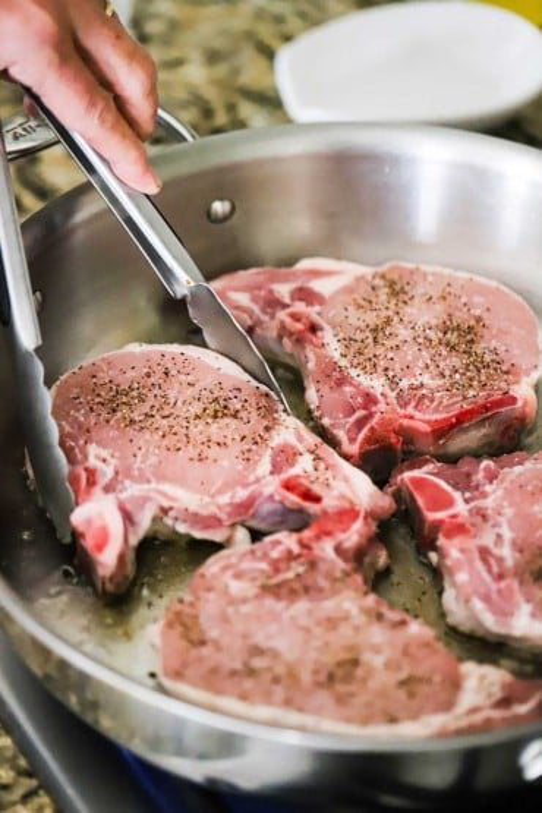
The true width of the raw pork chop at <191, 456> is 9.8 centimeters.
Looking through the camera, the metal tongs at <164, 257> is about 73.1 centimeters away.
